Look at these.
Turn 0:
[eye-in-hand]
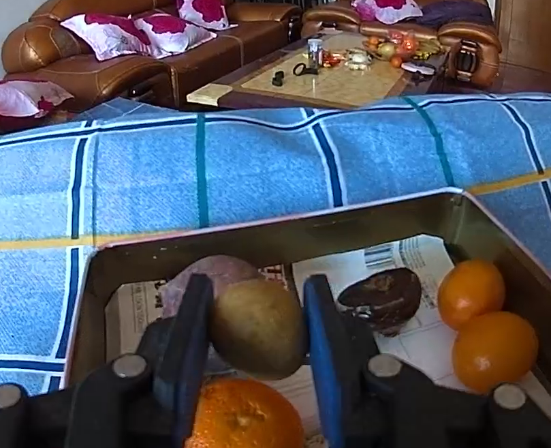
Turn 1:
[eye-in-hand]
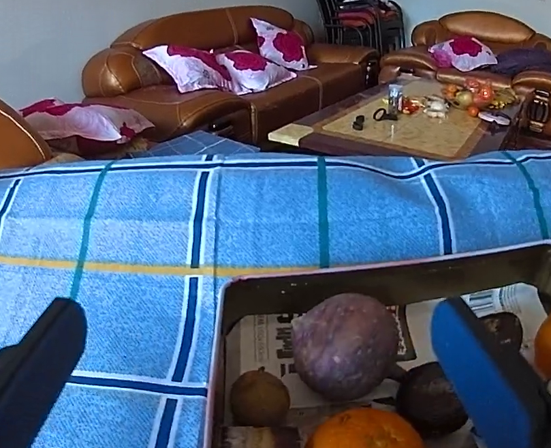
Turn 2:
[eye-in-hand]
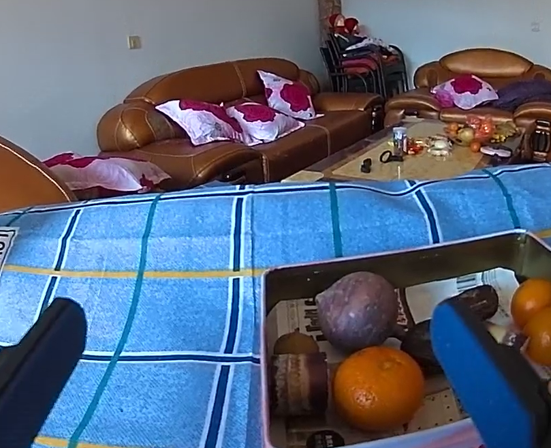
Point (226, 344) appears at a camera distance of 27 centimeters.
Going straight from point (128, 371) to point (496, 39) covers 424 centimeters.
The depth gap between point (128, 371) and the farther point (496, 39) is 309 centimeters.
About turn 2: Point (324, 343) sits 26 centimeters from the camera.
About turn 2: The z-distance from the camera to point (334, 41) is 374 centimeters.
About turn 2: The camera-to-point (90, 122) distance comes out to 235 centimeters.
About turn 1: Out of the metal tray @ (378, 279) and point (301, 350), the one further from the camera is the metal tray @ (378, 279).
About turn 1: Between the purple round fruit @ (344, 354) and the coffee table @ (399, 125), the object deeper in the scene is the coffee table.
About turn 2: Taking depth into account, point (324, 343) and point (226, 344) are 7 centimeters apart.
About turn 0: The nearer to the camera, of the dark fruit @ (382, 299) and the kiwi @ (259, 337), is the kiwi.
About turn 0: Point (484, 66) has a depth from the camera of 260 centimeters.
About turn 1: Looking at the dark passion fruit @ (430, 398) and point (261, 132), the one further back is point (261, 132).
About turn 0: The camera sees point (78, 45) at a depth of 189 centimeters.
